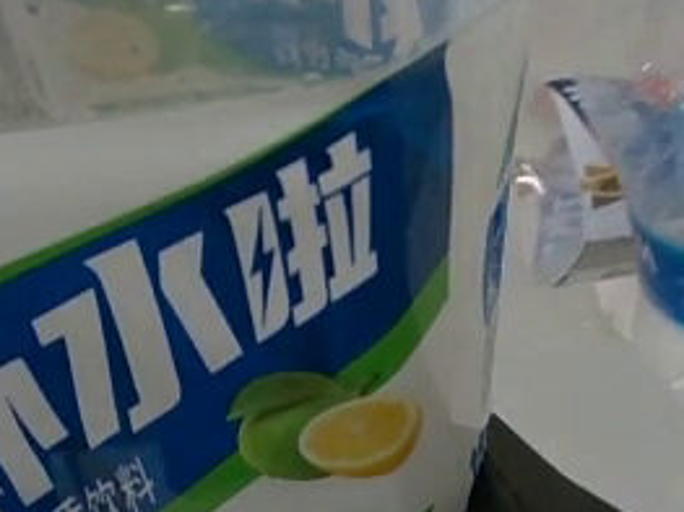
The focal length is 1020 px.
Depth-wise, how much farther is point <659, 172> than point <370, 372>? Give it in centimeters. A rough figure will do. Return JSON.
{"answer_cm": 17}

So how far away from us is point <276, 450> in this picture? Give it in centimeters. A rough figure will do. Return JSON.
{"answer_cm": 9}

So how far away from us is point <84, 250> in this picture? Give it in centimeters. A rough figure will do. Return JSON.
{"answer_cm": 8}

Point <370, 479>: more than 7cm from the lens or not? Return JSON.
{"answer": true}

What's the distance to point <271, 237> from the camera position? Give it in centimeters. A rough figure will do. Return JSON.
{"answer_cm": 8}

